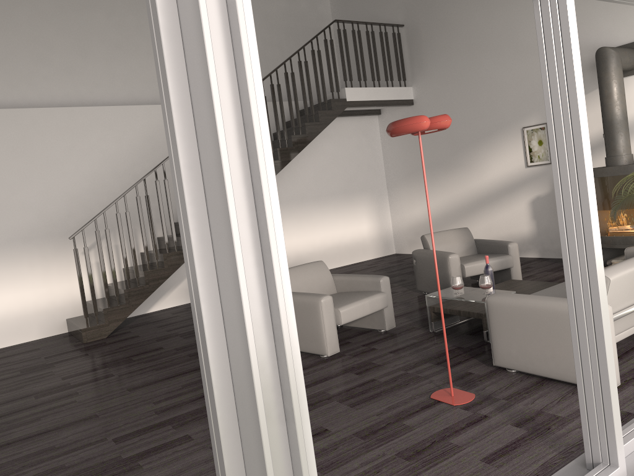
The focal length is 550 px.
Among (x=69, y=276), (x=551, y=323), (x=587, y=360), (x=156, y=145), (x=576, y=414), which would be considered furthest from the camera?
(x=156, y=145)

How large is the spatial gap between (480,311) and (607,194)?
2925mm

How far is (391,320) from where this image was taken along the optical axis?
5.22 metres

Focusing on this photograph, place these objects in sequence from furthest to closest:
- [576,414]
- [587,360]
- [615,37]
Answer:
[615,37]
[576,414]
[587,360]

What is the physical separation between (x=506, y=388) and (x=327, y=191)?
653 cm

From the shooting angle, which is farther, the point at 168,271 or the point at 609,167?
the point at 168,271

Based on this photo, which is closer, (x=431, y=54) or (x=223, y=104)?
(x=223, y=104)

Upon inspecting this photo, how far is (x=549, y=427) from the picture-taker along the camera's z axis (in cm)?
296

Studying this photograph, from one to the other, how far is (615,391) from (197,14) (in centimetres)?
226

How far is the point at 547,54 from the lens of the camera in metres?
2.36

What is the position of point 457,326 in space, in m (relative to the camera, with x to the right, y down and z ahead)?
(1.31, 1.02, 5.09)

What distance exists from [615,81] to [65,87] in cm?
755

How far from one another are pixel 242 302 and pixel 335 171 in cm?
867

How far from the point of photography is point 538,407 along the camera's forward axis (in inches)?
126

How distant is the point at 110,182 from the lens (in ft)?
25.3

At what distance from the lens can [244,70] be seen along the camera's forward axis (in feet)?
4.49

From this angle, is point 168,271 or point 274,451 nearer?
point 274,451

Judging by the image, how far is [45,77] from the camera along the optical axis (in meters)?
8.22

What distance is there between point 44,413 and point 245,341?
3713 mm

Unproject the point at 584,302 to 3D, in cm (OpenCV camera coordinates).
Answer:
(116, 37, 239)

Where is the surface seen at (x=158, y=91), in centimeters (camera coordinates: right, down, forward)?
(-265, -209, 917)

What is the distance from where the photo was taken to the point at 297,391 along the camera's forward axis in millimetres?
1472

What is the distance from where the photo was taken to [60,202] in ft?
24.1
